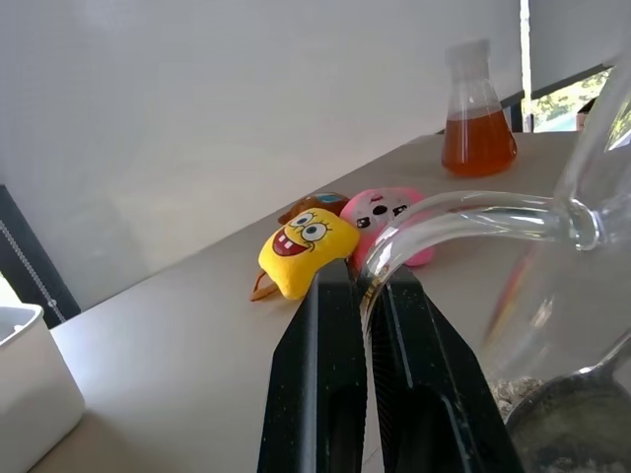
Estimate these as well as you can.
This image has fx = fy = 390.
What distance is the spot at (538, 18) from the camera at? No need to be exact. around 1.03 m
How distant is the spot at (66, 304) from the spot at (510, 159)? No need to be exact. around 0.64 m
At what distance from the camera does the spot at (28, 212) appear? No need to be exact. around 0.53 m
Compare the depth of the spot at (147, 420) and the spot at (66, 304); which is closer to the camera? the spot at (147, 420)
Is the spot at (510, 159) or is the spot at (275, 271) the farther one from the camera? the spot at (510, 159)
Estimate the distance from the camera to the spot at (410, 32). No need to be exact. around 0.81 m
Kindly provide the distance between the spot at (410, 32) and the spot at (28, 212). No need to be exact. around 0.77 m
